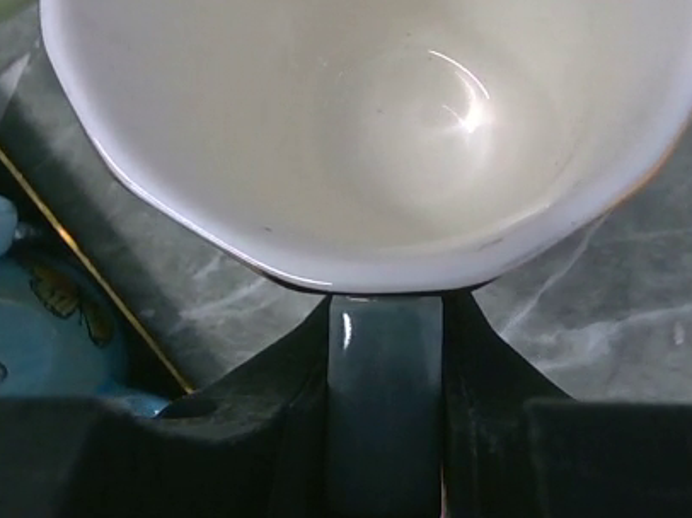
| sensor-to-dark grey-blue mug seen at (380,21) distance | 13.2 cm |
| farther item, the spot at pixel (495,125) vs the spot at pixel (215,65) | The spot at pixel (495,125) |
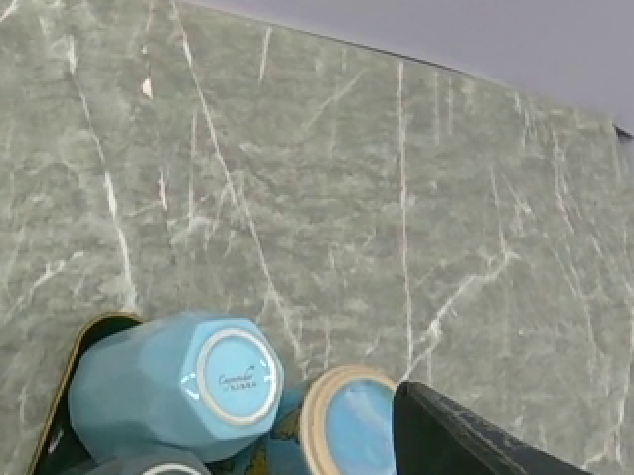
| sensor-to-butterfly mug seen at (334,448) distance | 38.4 cm |
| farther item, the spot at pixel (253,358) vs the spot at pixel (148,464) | The spot at pixel (253,358) |
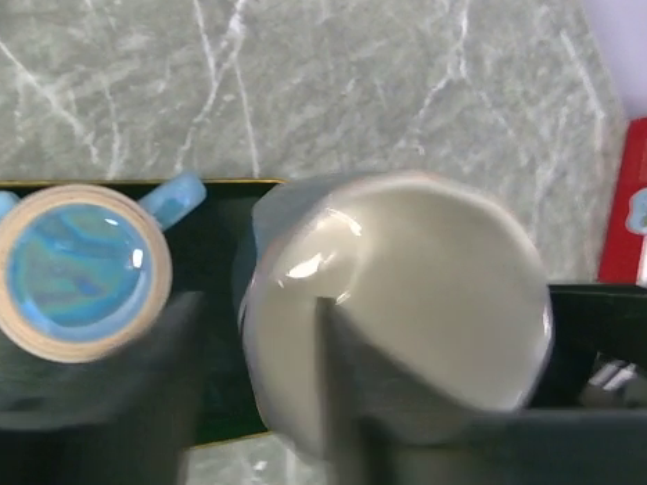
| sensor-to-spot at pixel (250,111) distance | 40.8 cm |
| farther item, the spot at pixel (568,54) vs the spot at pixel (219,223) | The spot at pixel (568,54) |
